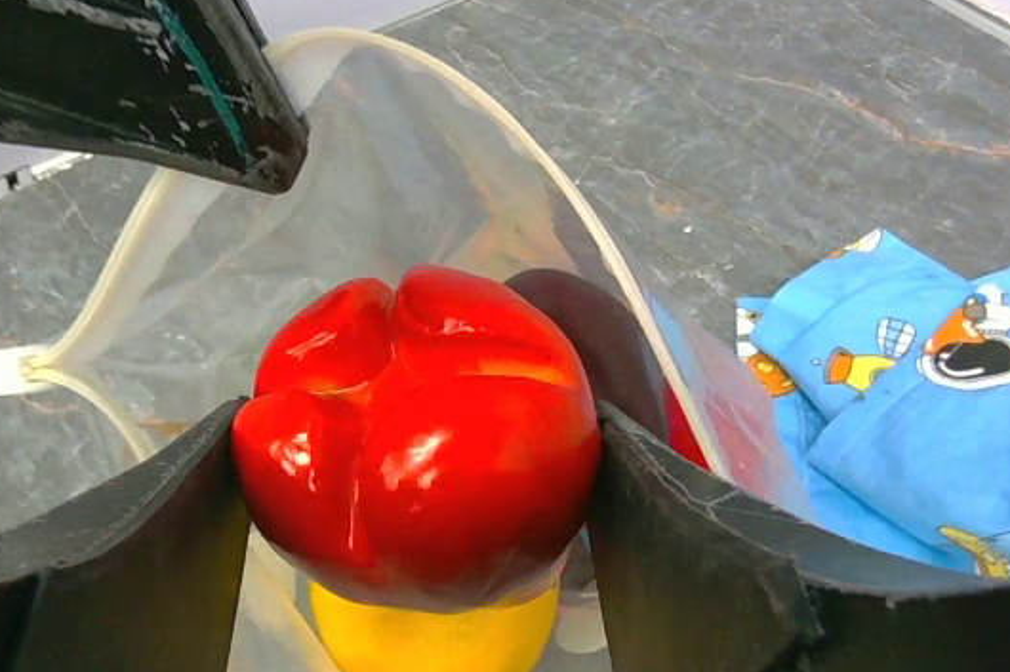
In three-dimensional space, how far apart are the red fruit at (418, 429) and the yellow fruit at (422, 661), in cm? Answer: 12.0 centimetres
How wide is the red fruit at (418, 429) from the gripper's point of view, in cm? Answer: 5.5 centimetres
